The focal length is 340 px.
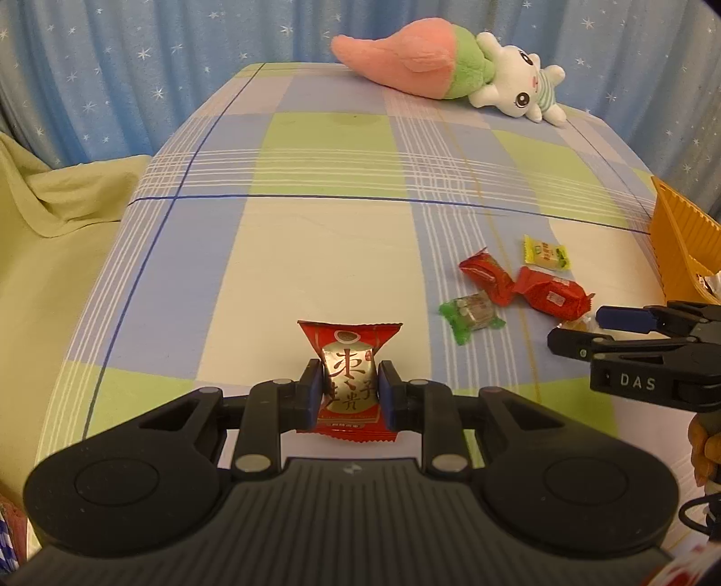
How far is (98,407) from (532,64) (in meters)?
0.661

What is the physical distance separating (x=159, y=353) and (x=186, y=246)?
0.097m

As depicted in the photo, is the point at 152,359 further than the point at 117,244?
No

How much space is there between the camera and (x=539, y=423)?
75 mm

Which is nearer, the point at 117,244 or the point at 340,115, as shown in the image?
the point at 117,244

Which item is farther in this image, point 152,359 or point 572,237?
point 572,237

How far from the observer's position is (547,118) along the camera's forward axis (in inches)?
17.93

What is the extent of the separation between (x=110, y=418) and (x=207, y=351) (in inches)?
3.42

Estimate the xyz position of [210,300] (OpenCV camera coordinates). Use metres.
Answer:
(-0.102, 0.010, 0.228)

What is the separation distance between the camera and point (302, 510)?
4.8 cm

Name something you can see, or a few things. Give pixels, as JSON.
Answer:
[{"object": "pale green cloth", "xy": [50, 235]}]

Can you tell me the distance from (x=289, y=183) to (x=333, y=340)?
0.202m

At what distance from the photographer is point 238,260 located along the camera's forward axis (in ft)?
0.821

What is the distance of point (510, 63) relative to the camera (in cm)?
38.2

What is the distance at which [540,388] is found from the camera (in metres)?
0.198

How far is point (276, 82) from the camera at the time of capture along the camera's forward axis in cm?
47.4

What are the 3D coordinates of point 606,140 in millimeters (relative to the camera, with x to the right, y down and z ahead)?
(493, -282, 470)

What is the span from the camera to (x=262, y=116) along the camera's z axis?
392 mm
